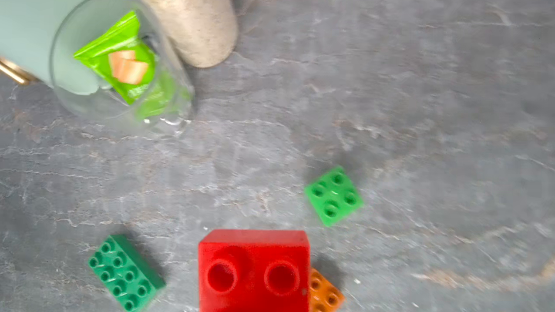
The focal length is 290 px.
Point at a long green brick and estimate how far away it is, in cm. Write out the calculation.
Pixel: (119, 264)
Edges: (100, 246), (149, 301)
Size in the image = sqrt((149 - 100)**2 + (301 - 246)**2) = 74 px
Physical size ~ 6.3 cm
Distance from the camera = focal length * physical size / size in the image = 290 * 6.3 / 74 = 24.7 cm
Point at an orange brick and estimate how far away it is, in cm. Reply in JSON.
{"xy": [327, 298], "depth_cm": 22.6}
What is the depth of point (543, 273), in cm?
22.4
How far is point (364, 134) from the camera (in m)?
0.254
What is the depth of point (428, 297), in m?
0.234
